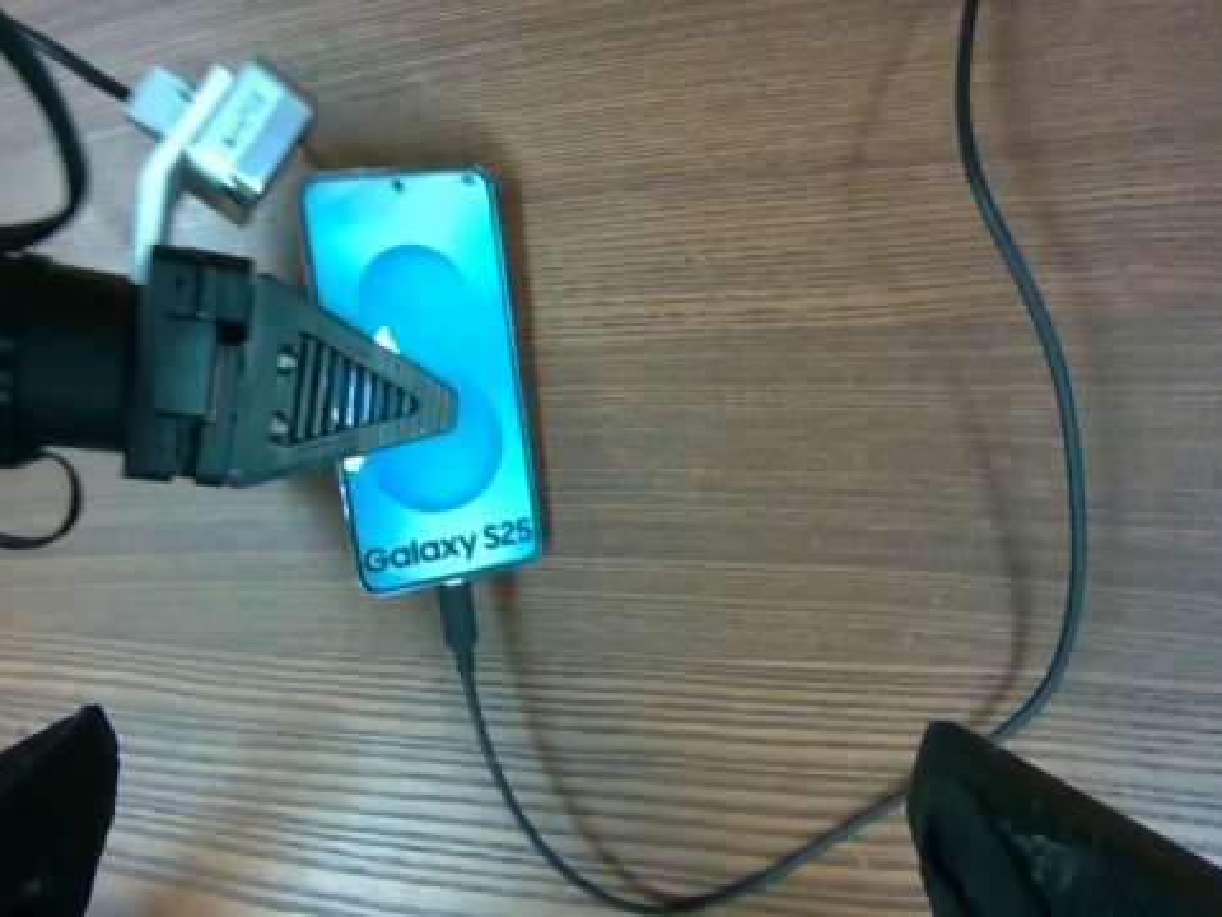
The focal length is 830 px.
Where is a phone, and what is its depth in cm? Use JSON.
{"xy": [400, 225], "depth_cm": 29.2}
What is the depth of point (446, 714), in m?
0.335
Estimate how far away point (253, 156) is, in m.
0.253
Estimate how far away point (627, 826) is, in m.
0.318
